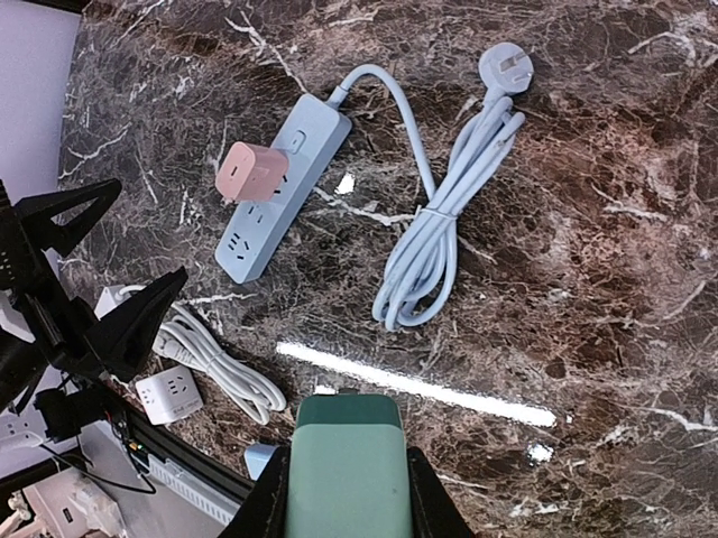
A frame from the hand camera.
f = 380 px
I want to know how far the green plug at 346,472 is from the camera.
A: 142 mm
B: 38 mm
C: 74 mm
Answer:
C
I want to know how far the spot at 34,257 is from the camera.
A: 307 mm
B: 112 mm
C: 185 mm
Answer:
C
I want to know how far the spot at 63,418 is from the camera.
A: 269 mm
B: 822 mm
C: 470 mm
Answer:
C
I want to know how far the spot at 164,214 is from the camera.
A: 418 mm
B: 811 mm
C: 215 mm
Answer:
A
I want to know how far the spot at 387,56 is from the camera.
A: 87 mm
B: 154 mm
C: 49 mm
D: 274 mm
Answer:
D
